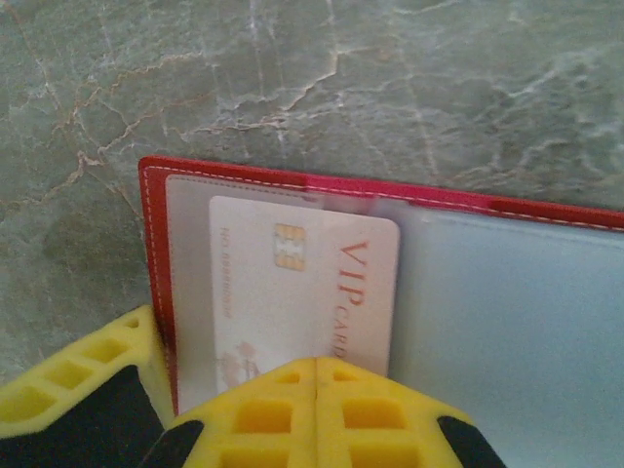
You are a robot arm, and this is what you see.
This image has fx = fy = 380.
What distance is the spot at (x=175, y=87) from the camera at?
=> approx. 113 mm
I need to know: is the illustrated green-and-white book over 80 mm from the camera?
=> not in frame
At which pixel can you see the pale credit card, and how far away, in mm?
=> (x=302, y=273), 100 mm
